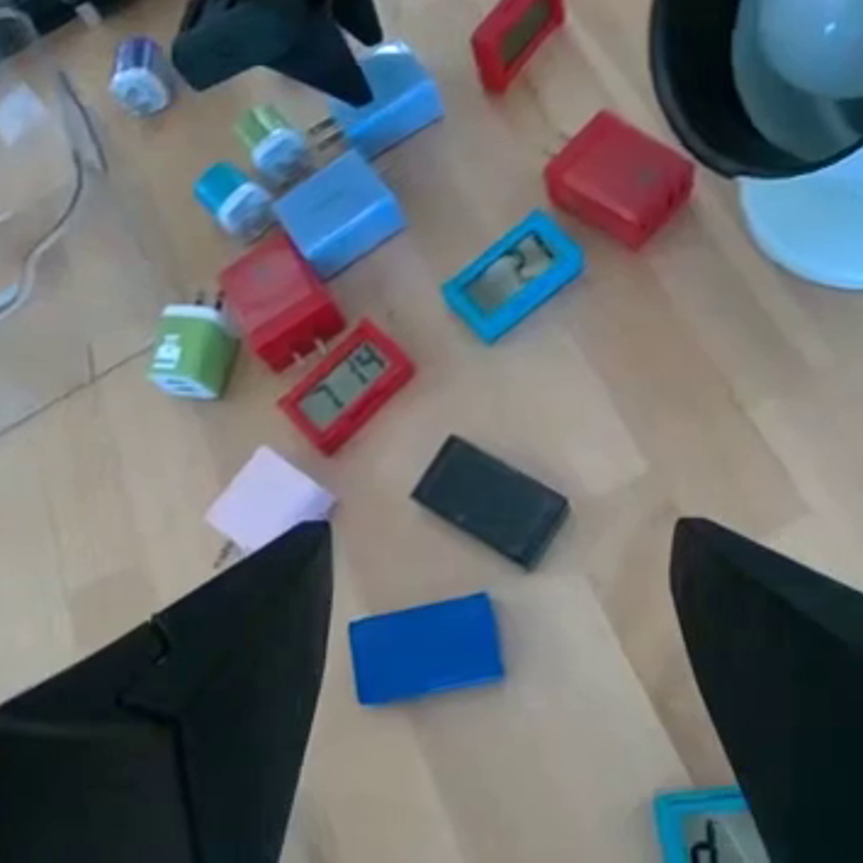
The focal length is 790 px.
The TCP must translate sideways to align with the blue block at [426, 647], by 1.5 centimeters to the left.
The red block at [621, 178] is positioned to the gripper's right.
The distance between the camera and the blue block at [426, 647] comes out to 32.8 centimeters.
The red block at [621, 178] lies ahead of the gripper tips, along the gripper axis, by 29.3 centimeters.
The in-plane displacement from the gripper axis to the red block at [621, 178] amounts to 7.6 centimeters to the right and 3.3 centimeters up.
